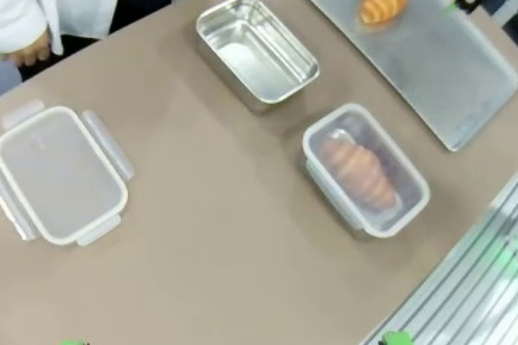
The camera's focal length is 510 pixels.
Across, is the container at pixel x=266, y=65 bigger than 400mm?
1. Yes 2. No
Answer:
2
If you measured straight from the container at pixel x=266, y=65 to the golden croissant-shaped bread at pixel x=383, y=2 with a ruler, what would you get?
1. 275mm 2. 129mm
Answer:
1
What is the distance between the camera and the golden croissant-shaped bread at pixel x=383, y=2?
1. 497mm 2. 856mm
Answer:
2
